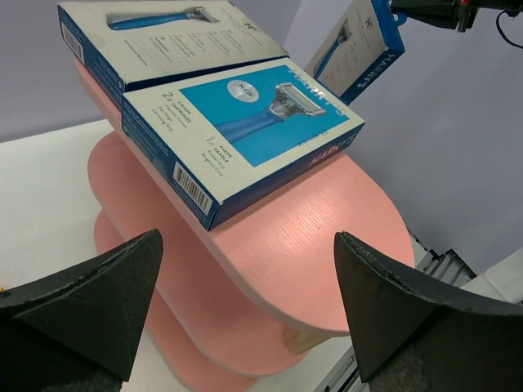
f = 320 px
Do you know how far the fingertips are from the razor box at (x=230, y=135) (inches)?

4

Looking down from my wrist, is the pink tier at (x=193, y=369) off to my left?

yes

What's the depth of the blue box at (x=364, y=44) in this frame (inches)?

18

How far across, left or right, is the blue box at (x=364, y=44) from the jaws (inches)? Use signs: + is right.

6

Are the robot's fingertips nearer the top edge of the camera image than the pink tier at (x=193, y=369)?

yes

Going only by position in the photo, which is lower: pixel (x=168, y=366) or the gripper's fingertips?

pixel (x=168, y=366)

